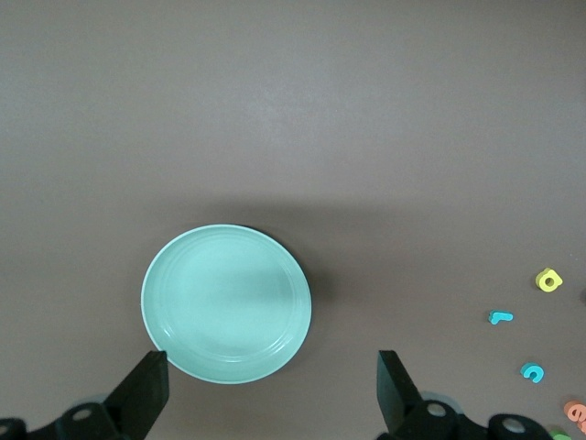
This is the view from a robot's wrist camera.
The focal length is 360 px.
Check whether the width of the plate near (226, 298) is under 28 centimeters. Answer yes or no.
Yes.
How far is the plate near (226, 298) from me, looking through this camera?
About 43.2 centimeters.
